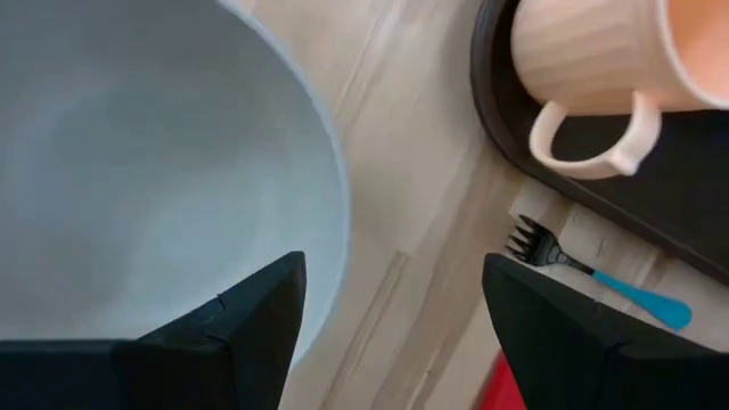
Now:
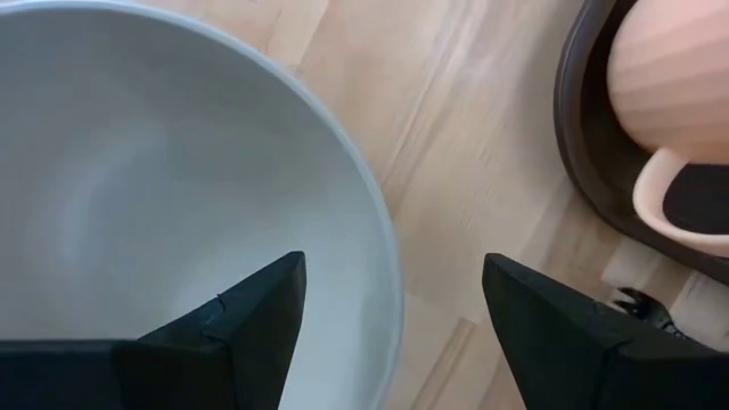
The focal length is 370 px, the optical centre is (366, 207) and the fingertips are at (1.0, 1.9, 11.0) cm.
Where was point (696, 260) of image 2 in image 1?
[576, 192]
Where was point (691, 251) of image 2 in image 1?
[573, 185]
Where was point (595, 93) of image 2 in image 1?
[501, 56]
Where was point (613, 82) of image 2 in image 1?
[515, 45]
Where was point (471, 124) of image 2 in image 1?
[403, 78]
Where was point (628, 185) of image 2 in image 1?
[525, 133]
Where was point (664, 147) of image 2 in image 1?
[551, 101]
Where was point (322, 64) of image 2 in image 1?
[272, 16]
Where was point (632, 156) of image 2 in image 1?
[527, 110]
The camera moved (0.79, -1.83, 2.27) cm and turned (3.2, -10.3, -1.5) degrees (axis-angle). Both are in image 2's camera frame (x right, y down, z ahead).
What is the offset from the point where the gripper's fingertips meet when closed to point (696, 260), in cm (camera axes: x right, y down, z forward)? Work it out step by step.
Match in image 1: (576, 192)
Lens distortion: small
Corrected for the turn = (576, 192) rotated by (-3.2, 10.3, 1.5) degrees = (675, 219)
Shift in y = 219 − 260 = -41 px
Pixels from centre = 219 − 207 = 12 px
Depth = (focal length × move down − pixels from centre × move ahead) ÷ shift = (370 × (-1.83) − 12 × 2.27) ÷ (-41) = (-677.1 − 27.24) ÷ (-41) = -704.34 ÷ (-41) = 17.2 cm
Right of the camera ≈ 15.6 cm
Down from the camera ≈ 2.5 cm
Offset = (right, down, depth) − fingertips = (15.6, 2.5, 17.2) − (1.0, 1.9, 11.0) = (14.6, 0.6, 6.2) cm
Between the fingers? no
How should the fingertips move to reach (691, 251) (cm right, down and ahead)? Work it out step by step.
Match in image 1: (573, 185)
Lens distortion: small
Corrected for the turn = (573, 185) rotated by (-3.2, 10.3, 1.5) degrees = (671, 211)
Shift in y = 211 − 251 = -40 px
Pixels from centre = 211 − 207 = 4 px
Depth = (focal length × move down − pixels from centre × move ahead) ÷ shift = (370 × (-1.83) − 4 × 2.27) ÷ (-40) = (-677.1 − 9.08) ÷ (-40) = -686.18 ÷ (-40) = 17.2 cm
Right of the camera ≈ 15.4 cm
Down from the camera ≈ 2.0 cm
Offset = (right, down, depth) − fingertips = (15.4, 2.0, 17.2) − (1.0, 1.9, 11.0) = (14.4, 0.1, 6.2) cm
Between the fingers? no
